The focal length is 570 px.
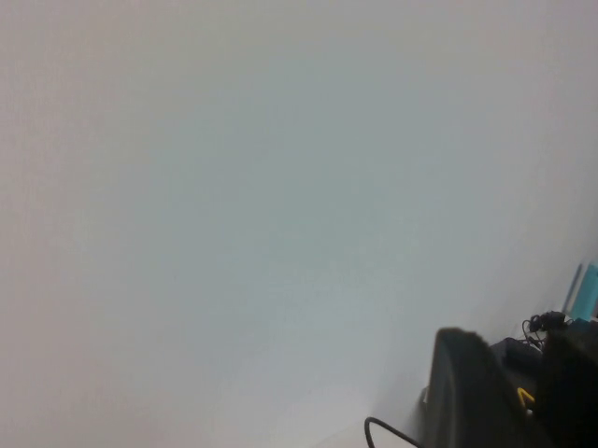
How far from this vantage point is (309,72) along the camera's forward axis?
57.2cm

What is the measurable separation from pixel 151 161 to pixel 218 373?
26.2 cm

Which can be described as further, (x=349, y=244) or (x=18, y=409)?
(x=349, y=244)

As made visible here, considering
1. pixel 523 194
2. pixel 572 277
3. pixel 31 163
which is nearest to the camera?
pixel 31 163

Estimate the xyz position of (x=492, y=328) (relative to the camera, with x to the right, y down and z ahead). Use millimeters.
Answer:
(422, 196, 1222)

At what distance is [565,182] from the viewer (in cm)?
127.6

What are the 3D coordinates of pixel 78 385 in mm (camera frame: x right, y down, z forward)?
(-188, 129, 494)

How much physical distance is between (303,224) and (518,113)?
537 millimetres

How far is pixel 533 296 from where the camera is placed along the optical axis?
135.5 cm

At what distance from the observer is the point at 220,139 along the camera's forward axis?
0.519 metres

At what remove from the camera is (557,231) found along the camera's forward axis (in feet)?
4.373

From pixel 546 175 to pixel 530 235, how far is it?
13.0cm

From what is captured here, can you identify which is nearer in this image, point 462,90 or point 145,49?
point 145,49

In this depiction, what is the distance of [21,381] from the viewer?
0.454 m

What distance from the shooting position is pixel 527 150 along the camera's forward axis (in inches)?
41.60

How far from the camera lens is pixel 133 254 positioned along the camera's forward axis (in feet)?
1.616

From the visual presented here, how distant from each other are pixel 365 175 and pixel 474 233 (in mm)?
379

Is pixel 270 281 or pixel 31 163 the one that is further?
pixel 270 281

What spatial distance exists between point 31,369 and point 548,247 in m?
1.186

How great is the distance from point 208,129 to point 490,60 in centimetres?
52.2

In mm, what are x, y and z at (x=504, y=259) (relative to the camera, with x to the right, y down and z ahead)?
(416, 47, 1140)

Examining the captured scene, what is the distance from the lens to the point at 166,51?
451 millimetres

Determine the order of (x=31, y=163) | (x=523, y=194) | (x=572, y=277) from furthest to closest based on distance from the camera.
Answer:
(x=572, y=277) → (x=523, y=194) → (x=31, y=163)
